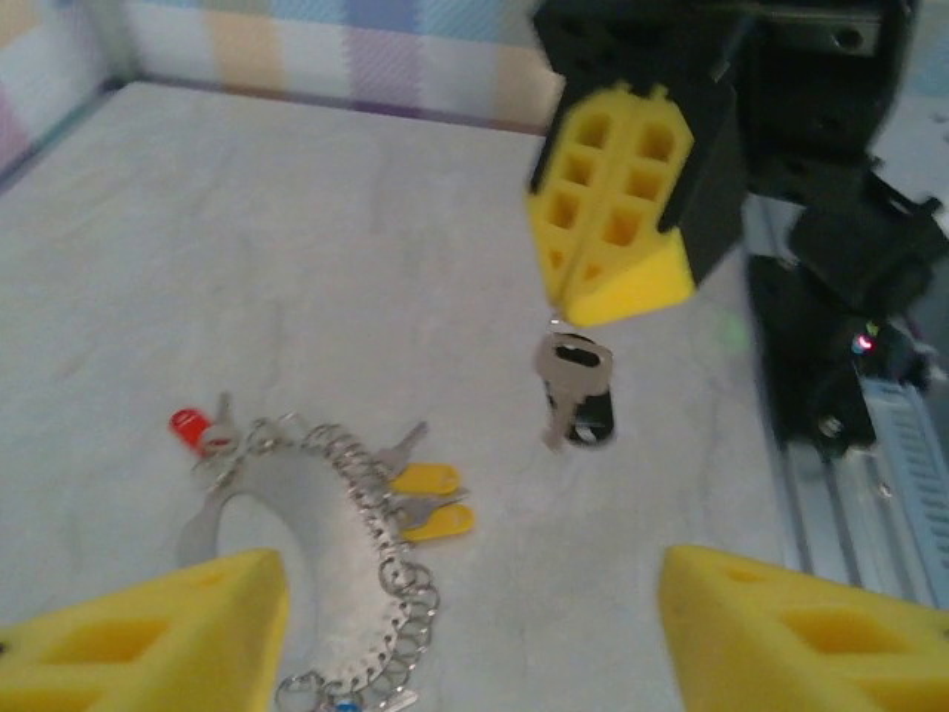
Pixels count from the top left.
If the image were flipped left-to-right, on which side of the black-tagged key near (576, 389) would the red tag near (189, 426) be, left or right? Right.
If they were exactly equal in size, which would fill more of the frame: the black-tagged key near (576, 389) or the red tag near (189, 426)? The black-tagged key.
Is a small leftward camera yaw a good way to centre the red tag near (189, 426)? Yes.
